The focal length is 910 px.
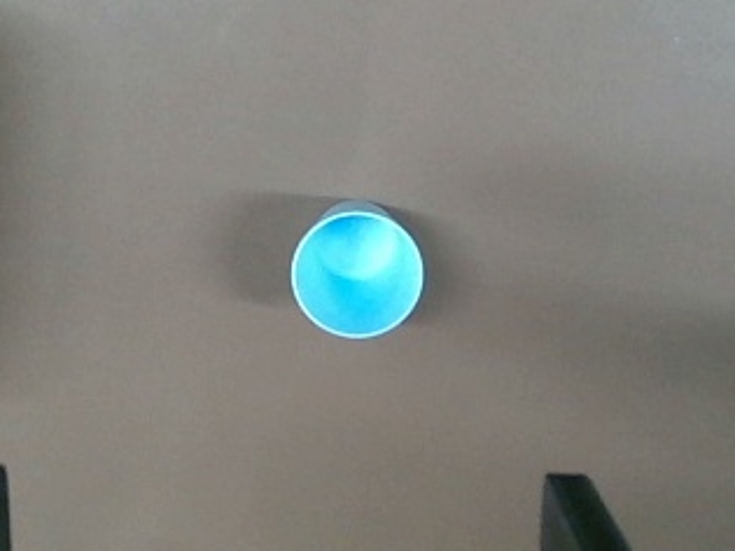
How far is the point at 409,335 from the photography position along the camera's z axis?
63.7 centimetres

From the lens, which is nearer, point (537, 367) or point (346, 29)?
point (346, 29)

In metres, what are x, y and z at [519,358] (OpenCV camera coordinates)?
(0.105, 0.056, 0.645)

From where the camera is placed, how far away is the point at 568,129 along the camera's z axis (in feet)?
1.967

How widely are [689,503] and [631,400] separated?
0.306 feet

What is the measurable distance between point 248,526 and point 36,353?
0.197m

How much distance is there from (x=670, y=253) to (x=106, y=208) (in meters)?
0.385

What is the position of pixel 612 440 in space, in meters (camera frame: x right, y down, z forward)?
(0.174, 0.116, 0.666)

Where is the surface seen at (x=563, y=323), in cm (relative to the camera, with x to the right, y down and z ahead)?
(13.5, 3.2, 63.9)

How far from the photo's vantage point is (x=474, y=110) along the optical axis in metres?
0.594

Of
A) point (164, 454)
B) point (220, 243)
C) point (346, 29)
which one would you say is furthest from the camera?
point (164, 454)

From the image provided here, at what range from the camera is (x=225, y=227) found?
61.0 centimetres

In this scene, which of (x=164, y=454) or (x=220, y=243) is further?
(x=164, y=454)

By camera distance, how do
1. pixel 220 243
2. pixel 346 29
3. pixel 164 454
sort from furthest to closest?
pixel 164 454, pixel 220 243, pixel 346 29

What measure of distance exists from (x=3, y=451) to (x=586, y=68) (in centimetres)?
48.6

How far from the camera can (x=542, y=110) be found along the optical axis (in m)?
0.595

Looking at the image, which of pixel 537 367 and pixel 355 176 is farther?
pixel 537 367

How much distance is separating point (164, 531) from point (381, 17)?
0.398m

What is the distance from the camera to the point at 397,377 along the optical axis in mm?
646

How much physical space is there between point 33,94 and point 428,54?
261 millimetres

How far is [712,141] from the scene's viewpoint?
60.5 centimetres

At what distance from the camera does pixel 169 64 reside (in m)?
0.577

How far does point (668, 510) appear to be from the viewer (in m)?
0.684
